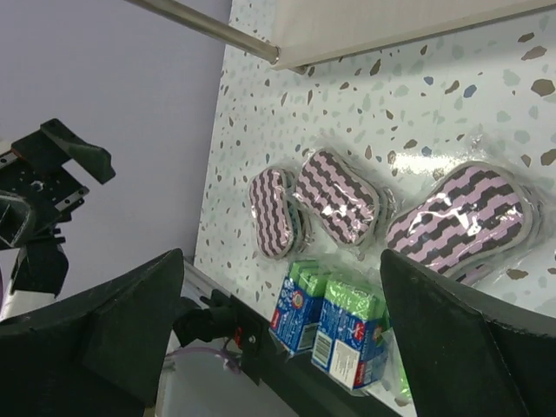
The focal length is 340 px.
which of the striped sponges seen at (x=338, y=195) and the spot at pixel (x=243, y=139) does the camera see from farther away The spot at pixel (x=243, y=139)
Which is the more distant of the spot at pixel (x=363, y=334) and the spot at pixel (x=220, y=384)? The spot at pixel (x=220, y=384)
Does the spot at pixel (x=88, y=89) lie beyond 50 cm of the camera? Yes
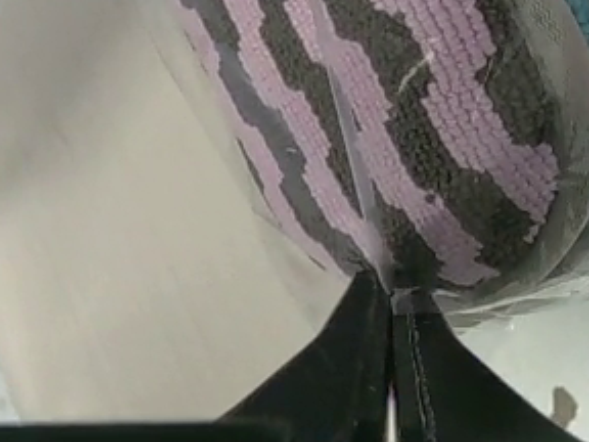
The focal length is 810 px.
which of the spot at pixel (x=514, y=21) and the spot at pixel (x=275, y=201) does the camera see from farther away The spot at pixel (x=275, y=201)
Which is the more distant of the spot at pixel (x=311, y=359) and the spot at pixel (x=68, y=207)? The spot at pixel (x=68, y=207)
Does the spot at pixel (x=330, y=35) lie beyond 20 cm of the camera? No
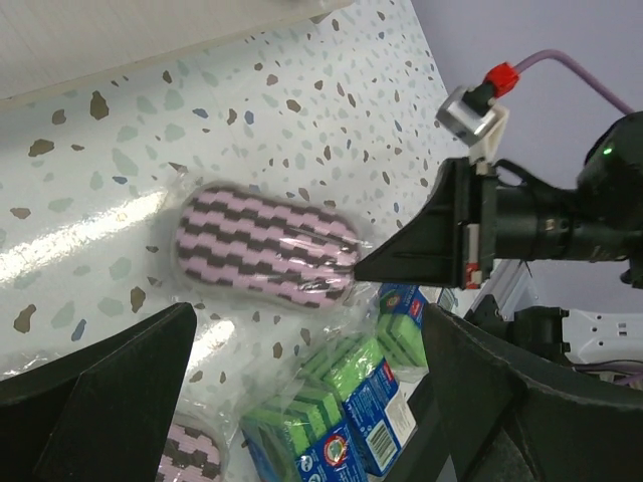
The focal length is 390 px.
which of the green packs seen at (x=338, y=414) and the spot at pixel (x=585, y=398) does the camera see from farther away The green packs seen at (x=338, y=414)
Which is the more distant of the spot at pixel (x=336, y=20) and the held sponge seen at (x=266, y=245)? The spot at pixel (x=336, y=20)
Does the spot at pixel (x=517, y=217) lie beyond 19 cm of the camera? Yes
